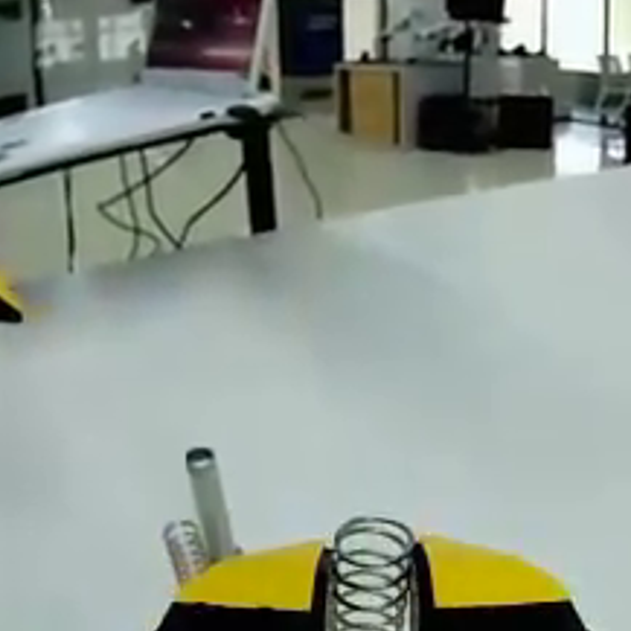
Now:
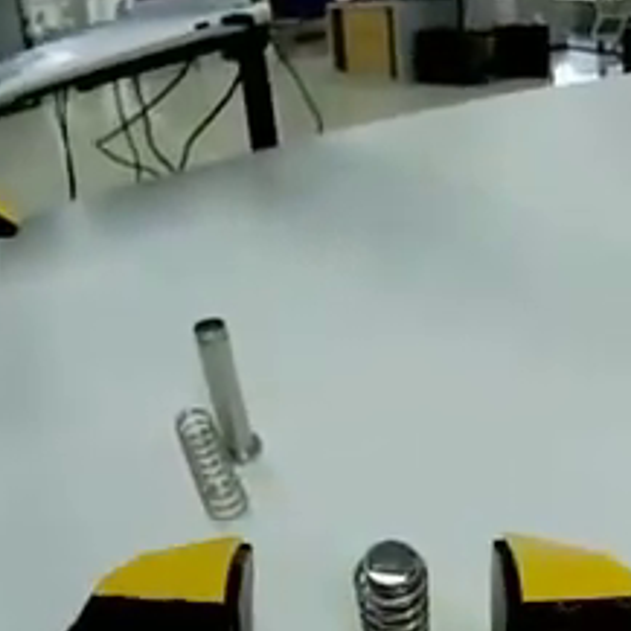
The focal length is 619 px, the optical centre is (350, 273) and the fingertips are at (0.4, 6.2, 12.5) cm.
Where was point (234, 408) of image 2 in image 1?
[220, 526]
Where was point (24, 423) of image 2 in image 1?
[23, 498]
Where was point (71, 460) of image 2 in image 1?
[65, 549]
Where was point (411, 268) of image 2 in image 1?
[395, 382]
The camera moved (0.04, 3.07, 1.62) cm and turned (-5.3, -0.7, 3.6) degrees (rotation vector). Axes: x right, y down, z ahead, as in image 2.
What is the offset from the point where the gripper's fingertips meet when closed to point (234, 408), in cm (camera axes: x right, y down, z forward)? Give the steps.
In image 1: (220, 526)
Lens distortion: too large to triangulate
Depth: about 22.1 cm
Right of the camera: about -4.3 cm
Down from the camera: about 5.0 cm
From the fingertips = (right, down, depth) - fingertips = (-4.3, 5.0, 22.1) - (0.4, 6.2, 12.5) = (-4.7, -1.2, 9.6) cm
Would the fingertips close on that exact spot? no
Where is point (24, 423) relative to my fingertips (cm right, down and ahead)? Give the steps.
In image 1: (23, 498)
Lens distortion: too large to triangulate
Depth: about 26.0 cm
Right of the camera: about -15.6 cm
Down from the camera: about 7.2 cm
From the fingertips = (right, down, depth) - fingertips = (-15.6, 7.2, 26.0) - (0.4, 6.2, 12.5) = (-16.0, 1.0, 13.5) cm
Would the fingertips close on that exact spot? no
